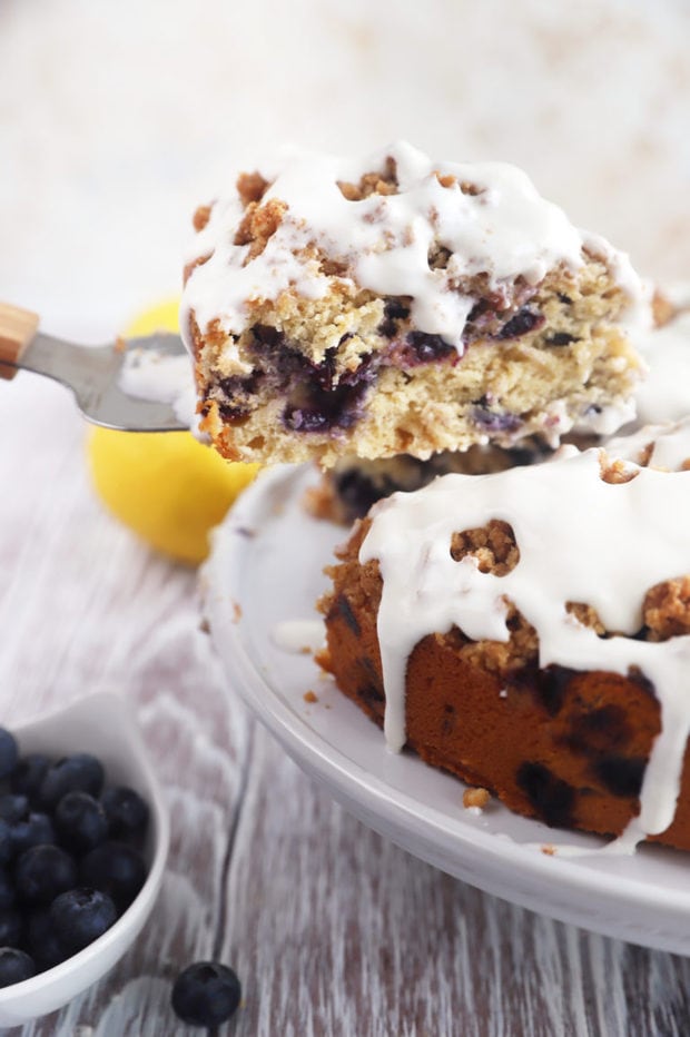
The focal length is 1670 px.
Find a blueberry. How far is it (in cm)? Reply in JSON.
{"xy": [206, 994], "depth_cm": 34.0}
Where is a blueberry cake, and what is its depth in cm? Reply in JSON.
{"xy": [401, 310], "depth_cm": 35.5}
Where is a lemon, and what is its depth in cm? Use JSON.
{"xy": [165, 475], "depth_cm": 47.6}
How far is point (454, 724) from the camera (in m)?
0.329
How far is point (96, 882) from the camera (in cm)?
34.9
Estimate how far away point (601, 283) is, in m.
0.365
